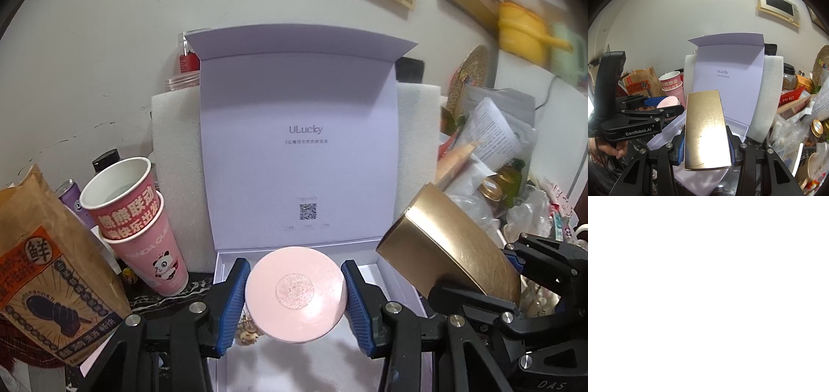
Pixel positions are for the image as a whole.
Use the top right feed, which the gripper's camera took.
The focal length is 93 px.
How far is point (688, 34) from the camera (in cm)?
42.3
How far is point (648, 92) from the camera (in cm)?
33.1
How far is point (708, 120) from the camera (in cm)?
10.1
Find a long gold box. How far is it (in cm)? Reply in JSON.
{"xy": [706, 128], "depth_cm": 9.5}
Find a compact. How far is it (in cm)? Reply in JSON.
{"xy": [668, 103], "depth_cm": 16.7}
